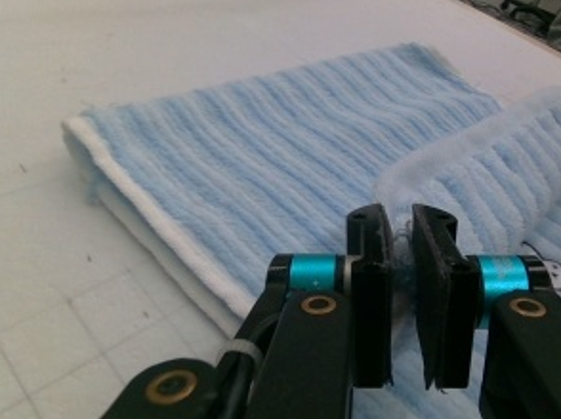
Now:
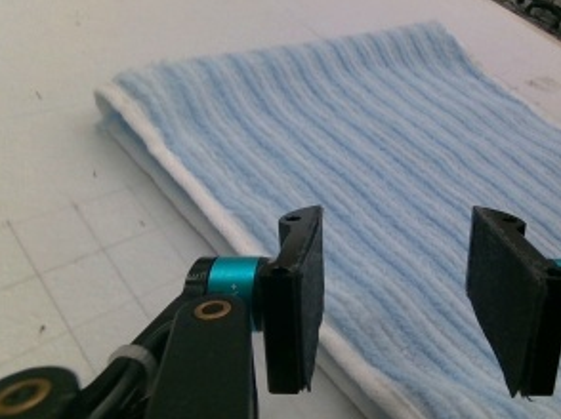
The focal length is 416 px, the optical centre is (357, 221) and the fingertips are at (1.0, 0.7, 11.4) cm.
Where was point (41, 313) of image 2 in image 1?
out of view
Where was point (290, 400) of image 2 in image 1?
out of view
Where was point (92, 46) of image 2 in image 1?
[80, 104]
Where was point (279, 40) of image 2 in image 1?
[263, 70]
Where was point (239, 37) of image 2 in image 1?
[226, 71]
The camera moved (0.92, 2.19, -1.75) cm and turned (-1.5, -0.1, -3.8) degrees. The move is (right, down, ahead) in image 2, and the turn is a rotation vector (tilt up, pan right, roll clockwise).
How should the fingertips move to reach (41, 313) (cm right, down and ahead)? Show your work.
Same point in image 1: out of view, so can't triangulate
Depth by eye ~ 12.4 cm
Right of the camera = (x - centre x) * depth / focal length = (41 - 357) * 12.4 / 416 = -9.4 cm
Down from the camera = (y - centre y) * depth / focal length = (313 - 221) * 12.4 / 416 = 2.7 cm
Offset = (right, down, depth) - fingertips = (-9.4, 2.7, 12.4) - (1.0, 0.7, 11.4) = (-10.4, 2.0, 1.0) cm
Would the fingertips close on that exact spot? no
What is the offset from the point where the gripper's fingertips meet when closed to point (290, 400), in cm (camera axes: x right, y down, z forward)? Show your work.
Same point in image 1: out of view, so can't triangulate
Depth by eye ~ 12.9 cm
Right of the camera = (x - centre x) * depth / focal length = (290 - 357) * 12.9 / 416 = -2.1 cm
Down from the camera = (y - centre y) * depth / focal length = (400 - 221) * 12.9 / 416 = 5.6 cm
Offset = (right, down, depth) - fingertips = (-2.1, 5.6, 12.9) - (1.0, 0.7, 11.4) = (-3.1, 4.9, 1.5) cm
Would the fingertips close on that exact spot? no
